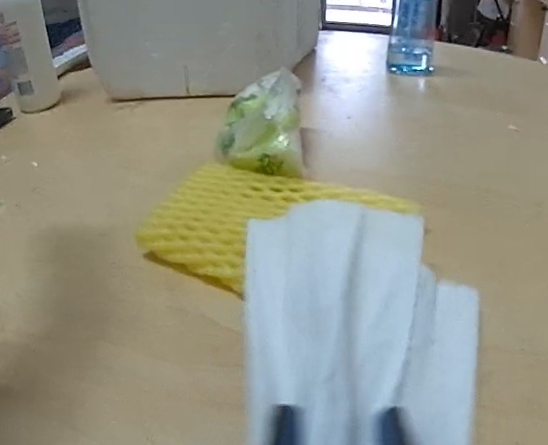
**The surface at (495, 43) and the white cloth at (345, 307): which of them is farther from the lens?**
surface at (495, 43)

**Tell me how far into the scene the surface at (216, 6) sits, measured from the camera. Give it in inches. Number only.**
11.8

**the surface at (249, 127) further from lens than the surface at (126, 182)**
Nope.

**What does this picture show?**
A folded white cloth, a yellow mesh-textured item and a crumpled green and clear plastic packet are on a light wooden table.

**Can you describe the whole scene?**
A light wooden table holds a white cloth, a yellow mesh-textured item and a crumpled plastic packet with green in it. Behind them are a large whitish container, a white bottle on the left and a clear bluish bottle on the right. Two blurry dark gripper tips show at the bottom edge.

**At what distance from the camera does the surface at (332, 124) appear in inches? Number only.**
11.4

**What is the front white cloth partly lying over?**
A yellow mesh-textured item

